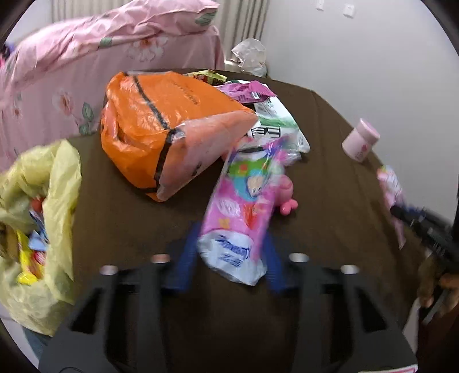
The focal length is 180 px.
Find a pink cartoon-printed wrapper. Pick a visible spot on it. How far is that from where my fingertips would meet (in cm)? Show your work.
Where the fingertips would meet: pixel (227, 229), depth ≈ 13.1 cm
Pink cartoon-printed wrapper: pixel (241, 203), depth ≈ 11.9 cm
Ahead = object depth - fingertip depth = 11.9 - 13.1 = -1.2 cm
Right of the fingertips ≈ 1.0 cm
Down from the fingertips ≈ -2.1 cm
Distance = √(ahead² + right² + down²) = √((-1.2)² + 1.0² + (-2.1)²) = 2.6 cm
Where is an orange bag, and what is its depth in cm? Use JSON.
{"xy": [169, 115], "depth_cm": 12.2}
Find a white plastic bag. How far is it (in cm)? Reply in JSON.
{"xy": [249, 51], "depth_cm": 134.6}
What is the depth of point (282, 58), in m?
1.264
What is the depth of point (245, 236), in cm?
10.9
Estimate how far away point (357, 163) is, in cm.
25.1
